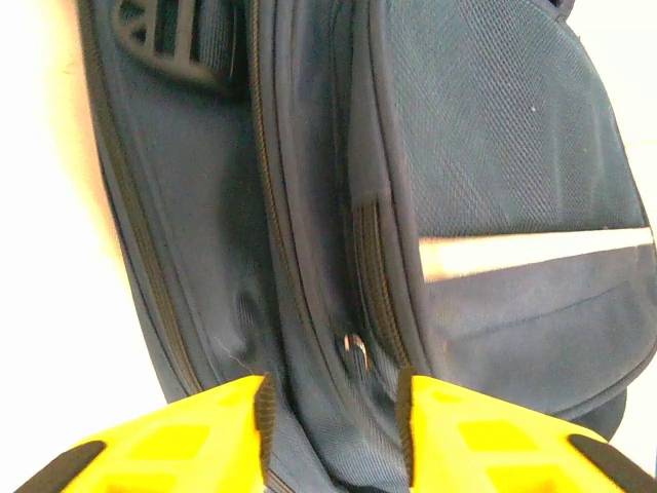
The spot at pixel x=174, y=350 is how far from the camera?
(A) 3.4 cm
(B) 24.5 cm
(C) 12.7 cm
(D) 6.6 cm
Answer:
C
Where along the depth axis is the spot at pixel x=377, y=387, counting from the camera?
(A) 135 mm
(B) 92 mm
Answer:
A
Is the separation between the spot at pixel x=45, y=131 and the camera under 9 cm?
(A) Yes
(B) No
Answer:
B
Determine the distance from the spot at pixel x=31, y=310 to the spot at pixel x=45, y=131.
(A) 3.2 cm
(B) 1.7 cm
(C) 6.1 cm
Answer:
C
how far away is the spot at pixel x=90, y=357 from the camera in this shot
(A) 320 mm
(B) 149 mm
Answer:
B
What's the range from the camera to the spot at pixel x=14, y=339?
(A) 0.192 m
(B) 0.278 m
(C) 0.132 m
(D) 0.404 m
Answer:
C
